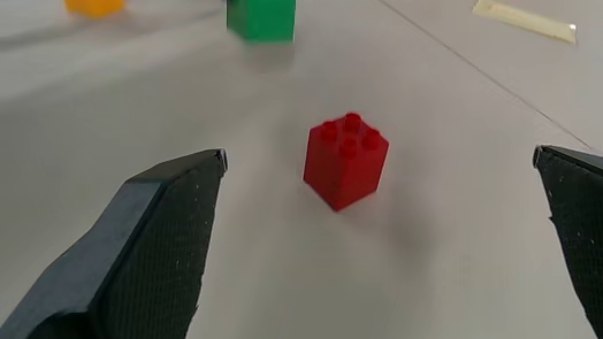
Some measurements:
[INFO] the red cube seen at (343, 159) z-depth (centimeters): 23.0
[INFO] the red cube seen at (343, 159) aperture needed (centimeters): 4.9
